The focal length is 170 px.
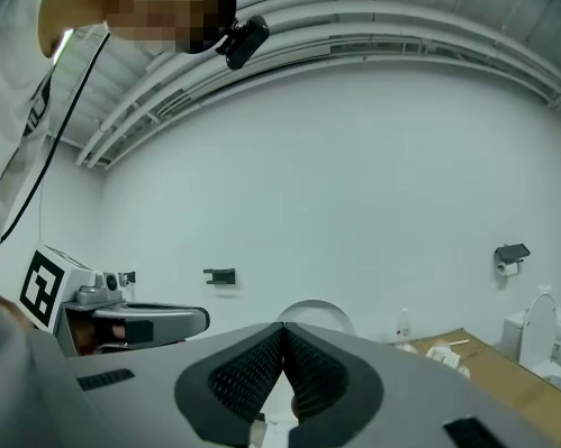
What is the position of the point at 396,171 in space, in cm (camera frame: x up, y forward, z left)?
(29.9, 79.6, -61.9)

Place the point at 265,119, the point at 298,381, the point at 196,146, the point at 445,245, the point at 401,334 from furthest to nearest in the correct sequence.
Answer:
the point at 196,146
the point at 265,119
the point at 445,245
the point at 401,334
the point at 298,381

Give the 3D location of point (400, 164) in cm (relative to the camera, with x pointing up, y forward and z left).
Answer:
(34.2, 79.5, -65.2)

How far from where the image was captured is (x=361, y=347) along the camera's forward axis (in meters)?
0.065

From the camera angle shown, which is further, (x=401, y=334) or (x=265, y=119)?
(x=265, y=119)

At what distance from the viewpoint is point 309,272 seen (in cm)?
83.4

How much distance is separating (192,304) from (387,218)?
130.8 centimetres

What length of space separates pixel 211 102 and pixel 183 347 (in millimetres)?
1773

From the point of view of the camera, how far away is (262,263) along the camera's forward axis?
921 mm

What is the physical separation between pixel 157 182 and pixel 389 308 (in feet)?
6.430

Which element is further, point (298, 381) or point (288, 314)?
point (288, 314)

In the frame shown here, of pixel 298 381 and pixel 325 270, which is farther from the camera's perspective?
pixel 325 270

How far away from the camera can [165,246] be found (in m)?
1.182

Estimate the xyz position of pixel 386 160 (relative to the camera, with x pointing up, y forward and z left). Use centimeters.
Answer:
(36.7, 82.4, -57.6)

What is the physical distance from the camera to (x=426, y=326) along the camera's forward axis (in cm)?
58.8

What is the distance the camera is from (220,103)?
1319 millimetres

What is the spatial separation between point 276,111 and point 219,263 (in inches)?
43.49

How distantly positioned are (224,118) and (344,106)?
915mm

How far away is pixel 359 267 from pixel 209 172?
3.776 feet

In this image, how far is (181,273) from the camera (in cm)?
108.8

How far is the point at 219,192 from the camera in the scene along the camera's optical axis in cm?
110.7

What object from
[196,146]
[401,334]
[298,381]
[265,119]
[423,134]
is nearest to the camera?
[298,381]

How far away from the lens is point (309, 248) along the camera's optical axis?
33.81 inches
